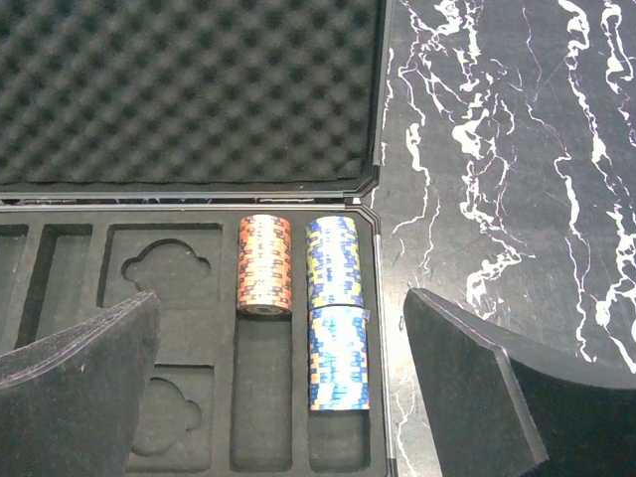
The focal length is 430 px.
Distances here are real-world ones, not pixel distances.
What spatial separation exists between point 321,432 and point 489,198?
10.10 inches

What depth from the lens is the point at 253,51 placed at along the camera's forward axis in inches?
12.14

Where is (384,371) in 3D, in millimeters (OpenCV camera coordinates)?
(45, 91, 298)

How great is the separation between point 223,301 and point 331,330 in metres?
0.081

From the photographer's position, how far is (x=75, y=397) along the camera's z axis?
85 millimetres

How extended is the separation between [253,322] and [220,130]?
150mm

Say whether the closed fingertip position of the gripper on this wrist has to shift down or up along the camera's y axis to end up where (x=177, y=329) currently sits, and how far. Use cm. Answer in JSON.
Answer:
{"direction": "down", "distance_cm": 4.4}

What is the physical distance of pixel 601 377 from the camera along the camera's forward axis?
7.2 centimetres

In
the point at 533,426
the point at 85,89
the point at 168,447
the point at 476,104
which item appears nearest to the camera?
the point at 533,426

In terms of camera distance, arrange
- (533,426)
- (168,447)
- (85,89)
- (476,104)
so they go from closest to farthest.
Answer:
(533,426)
(168,447)
(85,89)
(476,104)

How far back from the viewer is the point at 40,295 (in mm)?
317

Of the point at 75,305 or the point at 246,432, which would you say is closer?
the point at 246,432

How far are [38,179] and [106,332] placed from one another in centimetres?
30.4

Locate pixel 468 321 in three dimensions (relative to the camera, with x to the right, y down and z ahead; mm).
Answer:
(37, 21, 110)

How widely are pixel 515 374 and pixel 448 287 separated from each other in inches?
12.03

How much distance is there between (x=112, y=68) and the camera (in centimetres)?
30.8

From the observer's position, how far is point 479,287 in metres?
0.378

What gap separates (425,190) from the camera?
40.9 cm

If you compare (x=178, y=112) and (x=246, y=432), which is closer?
(x=246, y=432)

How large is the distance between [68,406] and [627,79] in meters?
0.567

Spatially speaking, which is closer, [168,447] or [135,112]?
[168,447]

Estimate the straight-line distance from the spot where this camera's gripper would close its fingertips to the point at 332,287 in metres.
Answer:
0.155

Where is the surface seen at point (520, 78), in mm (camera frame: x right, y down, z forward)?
(209, -166, 460)

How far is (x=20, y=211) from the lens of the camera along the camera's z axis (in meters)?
0.328

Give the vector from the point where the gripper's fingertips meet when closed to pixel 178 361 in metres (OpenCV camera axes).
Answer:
(-0.084, 0.064, 0.141)

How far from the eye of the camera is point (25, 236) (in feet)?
1.119

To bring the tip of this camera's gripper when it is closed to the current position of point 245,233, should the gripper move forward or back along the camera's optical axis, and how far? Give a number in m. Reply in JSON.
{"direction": "forward", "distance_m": 0.169}
